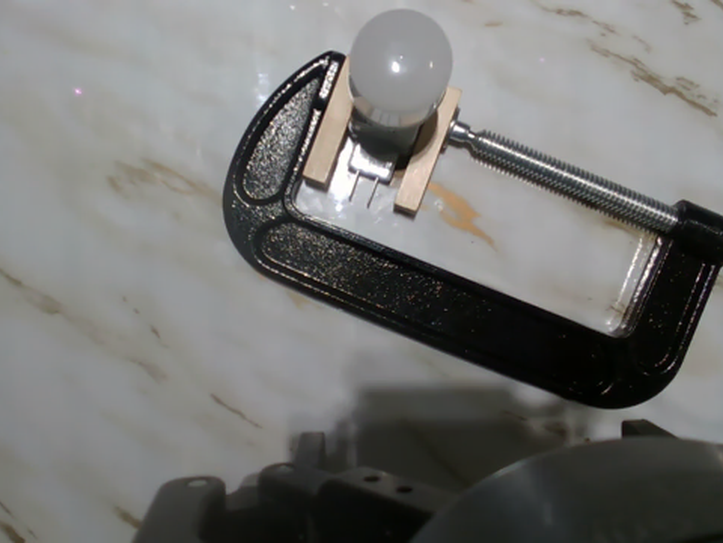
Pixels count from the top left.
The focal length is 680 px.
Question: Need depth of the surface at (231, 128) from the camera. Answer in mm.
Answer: Roughly 423 millimetres from the viewpoint.

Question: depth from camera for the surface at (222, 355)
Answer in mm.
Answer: 425 millimetres or so.

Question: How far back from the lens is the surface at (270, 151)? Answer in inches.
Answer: The camera is 16.1 inches from the surface at (270, 151).

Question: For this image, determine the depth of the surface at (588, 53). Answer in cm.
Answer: It's roughly 42.6 centimetres from the lens.

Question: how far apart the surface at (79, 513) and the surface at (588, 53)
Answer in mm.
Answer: I get 427 millimetres.

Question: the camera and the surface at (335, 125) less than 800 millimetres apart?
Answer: Yes

